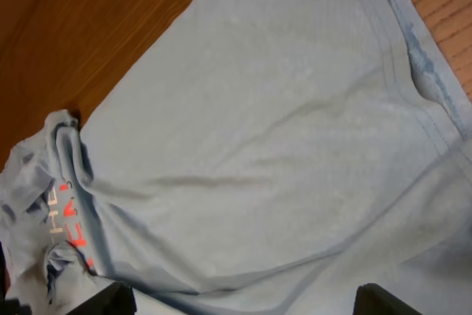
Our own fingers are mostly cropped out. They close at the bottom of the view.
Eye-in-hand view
(1) 3.1 inches forward along the gripper axis — would that still leave it short of the shirt at (277, 154)? (yes/no)
Solution: Yes
(2) Does aligning the hand with the shirt at (277, 154) involve moving right? (yes/no)
Solution: Yes
